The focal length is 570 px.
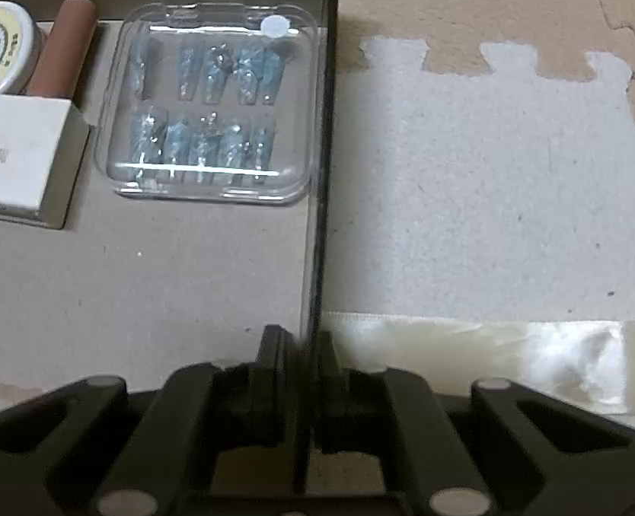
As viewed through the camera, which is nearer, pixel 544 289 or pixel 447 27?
pixel 544 289

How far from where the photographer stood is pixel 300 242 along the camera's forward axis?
0.590 ft

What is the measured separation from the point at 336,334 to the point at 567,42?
15.2cm

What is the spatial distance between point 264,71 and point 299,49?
15mm

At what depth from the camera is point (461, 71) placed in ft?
0.66

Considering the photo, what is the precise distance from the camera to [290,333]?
0.17 m

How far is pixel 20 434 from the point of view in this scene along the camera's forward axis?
0.07m

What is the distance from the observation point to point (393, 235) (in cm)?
18.4

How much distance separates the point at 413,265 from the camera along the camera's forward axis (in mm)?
182

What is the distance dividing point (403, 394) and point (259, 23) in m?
0.14

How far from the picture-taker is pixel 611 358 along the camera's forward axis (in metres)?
0.17

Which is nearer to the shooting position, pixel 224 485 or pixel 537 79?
pixel 224 485

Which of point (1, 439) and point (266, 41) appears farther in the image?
point (266, 41)

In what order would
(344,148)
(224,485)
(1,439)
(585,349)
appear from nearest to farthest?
(1,439), (224,485), (585,349), (344,148)

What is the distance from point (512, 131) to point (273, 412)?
0.15m

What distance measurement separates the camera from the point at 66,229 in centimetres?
17.8

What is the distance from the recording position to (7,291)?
171 mm

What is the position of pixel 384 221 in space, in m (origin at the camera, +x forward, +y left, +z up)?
(0.185, -0.022, 0.012)

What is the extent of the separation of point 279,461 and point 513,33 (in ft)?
0.59

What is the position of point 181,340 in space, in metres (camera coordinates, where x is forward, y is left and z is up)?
(0.171, 0.042, -0.026)

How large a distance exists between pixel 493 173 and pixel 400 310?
59 mm

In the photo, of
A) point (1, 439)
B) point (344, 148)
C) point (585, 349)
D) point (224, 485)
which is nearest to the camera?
point (1, 439)

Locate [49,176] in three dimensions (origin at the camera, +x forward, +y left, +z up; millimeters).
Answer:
(161, 83, 24)
